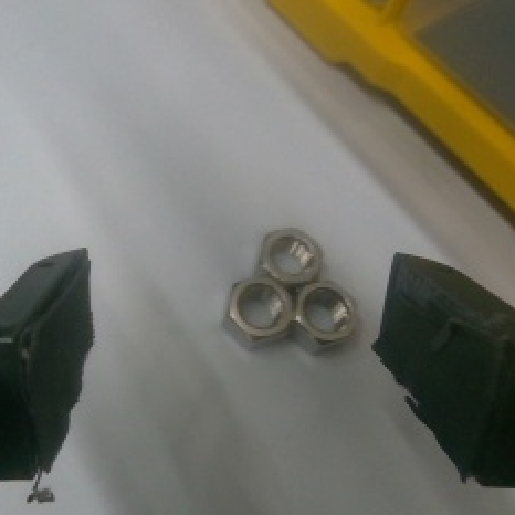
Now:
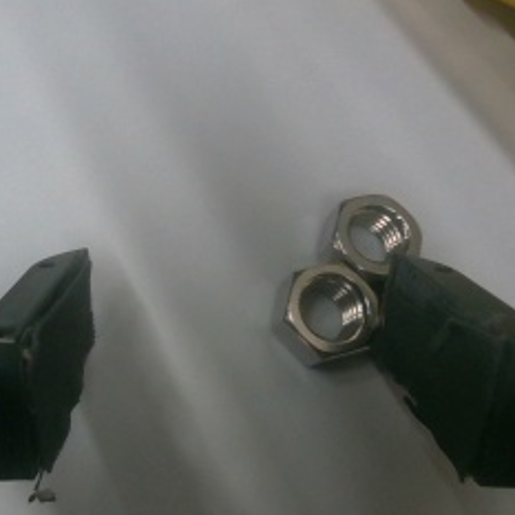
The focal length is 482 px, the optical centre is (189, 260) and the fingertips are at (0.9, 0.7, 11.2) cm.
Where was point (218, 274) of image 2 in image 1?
[181, 289]
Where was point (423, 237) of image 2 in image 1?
[325, 258]
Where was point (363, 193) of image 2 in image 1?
[283, 227]
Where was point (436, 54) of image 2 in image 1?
[338, 127]
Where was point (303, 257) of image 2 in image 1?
[243, 275]
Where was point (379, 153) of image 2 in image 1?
[295, 199]
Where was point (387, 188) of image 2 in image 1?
[300, 223]
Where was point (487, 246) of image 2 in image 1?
[375, 262]
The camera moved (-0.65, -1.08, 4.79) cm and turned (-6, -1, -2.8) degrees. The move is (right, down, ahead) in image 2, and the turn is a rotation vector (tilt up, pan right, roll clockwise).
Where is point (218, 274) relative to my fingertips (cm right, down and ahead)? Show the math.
Same point in image 1: (181, 289)
Lens distortion: small
Without the rotation = (181, 289) rotated by (6, 1, 2.8) degrees = (189, 238)
Parallax in y = 238 - 274 = -36 px
Pixels from centre = 238 - 260 = -22 px
Depth = (focal length * move down - pixels from centre * move ahead) / parallax = (482 * (-1.08) - (-22) * 4.79) / (-36) = (-520.56 - (-105.38)) / (-36) = -415.18 / (-36) = 11.5 cm
Right of the camera = (x - centre x) * depth / focal length = (218 - 189) * 11.5 / 482 = 0.7 cm
Down from the camera = (y - centre y) * depth / focal length = (274 - 260) * 11.5 / 482 = 0.3 cm
Offset = (right, down, depth) - fingertips = (0.7, 0.3, 11.5) - (0.9, 0.7, 11.2) = (-0.2, -0.4, 0.3) cm
Between the fingers? yes
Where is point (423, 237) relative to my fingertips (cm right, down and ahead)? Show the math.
Same point in image 1: (325, 258)
Lens distortion: small
Without the rotation = (325, 258) rotated by (6, 1, 2.8) degrees = (336, 214)
Parallax in x = 336 - 423 = -87 px
Pixels from centre = 336 - 189 = 147 px
Depth = (focal length * move right - pixels from centre * move ahead) / parallax = (482 * (-0.65) - 147 * 4.79) / (-87) = (-313.3 - 704.13) / (-87) = -1017.43 / (-87) = 11.7 cm
Right of the camera = (x - centre x) * depth / focal length = (423 - 189) * 11.7 / 482 = 5.7 cm
Down from the camera = (y - centre y) * depth / focal length = (237 - 260) * 11.7 / 482 = -0.6 cm
Offset = (right, down, depth) - fingertips = (5.7, -0.6, 11.7) - (0.9, 0.7, 11.2) = (4.8, -1.3, 0.5) cm
Between the fingers? maybe
